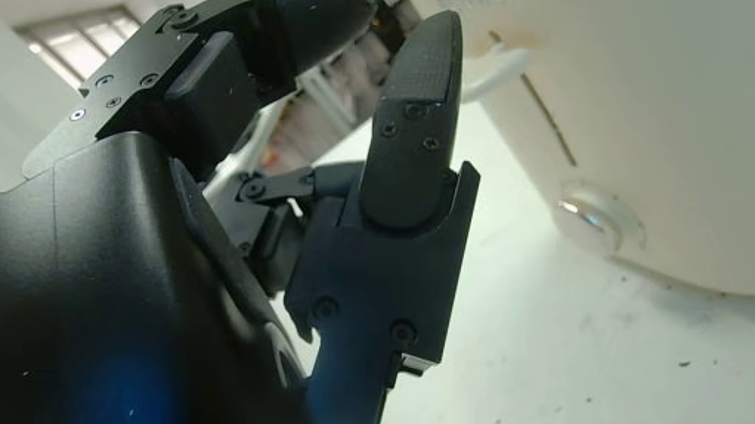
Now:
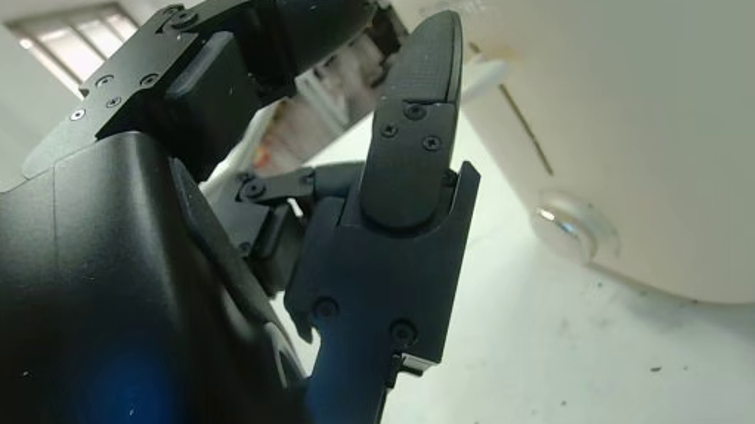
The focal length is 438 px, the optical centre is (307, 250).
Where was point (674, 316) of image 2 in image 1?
[701, 310]
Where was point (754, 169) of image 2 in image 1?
out of view
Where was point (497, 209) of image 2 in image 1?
[514, 203]
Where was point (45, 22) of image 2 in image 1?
[53, 27]
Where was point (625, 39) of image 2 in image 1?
[655, 23]
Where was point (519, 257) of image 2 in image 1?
[537, 252]
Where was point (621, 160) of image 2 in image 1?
[648, 149]
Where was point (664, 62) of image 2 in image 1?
[695, 46]
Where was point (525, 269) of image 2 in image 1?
[543, 264]
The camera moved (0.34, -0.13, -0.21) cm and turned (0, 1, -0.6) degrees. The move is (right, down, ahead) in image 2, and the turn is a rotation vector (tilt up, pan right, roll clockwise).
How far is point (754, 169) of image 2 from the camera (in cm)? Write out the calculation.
In image 1: out of view, so can't triangulate
Depth by eye ≈ 10.8 cm
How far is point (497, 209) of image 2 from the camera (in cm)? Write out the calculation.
In image 1: (514, 203)
Lens distortion: small
Corrected for the turn = (514, 203) rotated by (0, -1, 0.6) degrees = (505, 205)
Shift in x = 505 - 497 = 8 px, too small to triangulate
Depth by eye ≈ 29.7 cm
